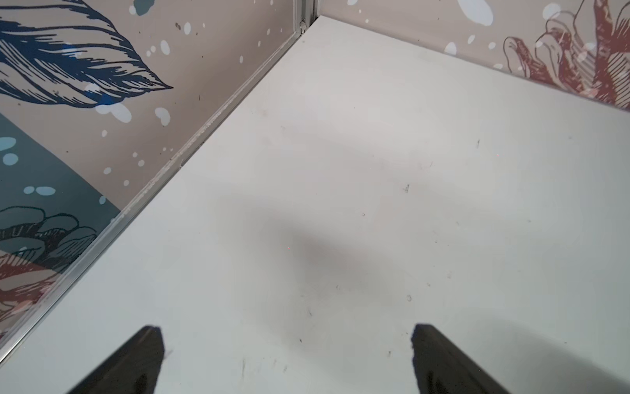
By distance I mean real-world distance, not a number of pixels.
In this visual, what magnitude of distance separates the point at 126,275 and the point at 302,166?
208mm

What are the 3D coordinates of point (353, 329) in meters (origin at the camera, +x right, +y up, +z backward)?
(0.031, -0.106, -0.234)

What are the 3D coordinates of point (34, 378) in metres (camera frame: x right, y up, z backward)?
(-0.227, -0.138, -0.195)

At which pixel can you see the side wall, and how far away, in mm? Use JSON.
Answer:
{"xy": [40, 140], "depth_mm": 209}

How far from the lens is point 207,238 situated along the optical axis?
0.852ft

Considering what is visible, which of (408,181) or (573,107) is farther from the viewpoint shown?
(573,107)

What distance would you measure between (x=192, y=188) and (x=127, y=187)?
10.2 centimetres

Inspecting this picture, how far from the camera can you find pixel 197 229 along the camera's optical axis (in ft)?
0.863

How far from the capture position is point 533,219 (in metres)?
0.296

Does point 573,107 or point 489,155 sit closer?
point 489,155

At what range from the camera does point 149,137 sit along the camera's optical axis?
0.310 metres

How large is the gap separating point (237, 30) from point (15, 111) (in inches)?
10.98

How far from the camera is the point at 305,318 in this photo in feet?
0.768

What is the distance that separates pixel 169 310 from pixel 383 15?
0.518m

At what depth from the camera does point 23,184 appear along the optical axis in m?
0.210

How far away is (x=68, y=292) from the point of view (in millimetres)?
225

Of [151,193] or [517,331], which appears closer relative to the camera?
[517,331]

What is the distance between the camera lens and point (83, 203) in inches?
10.49
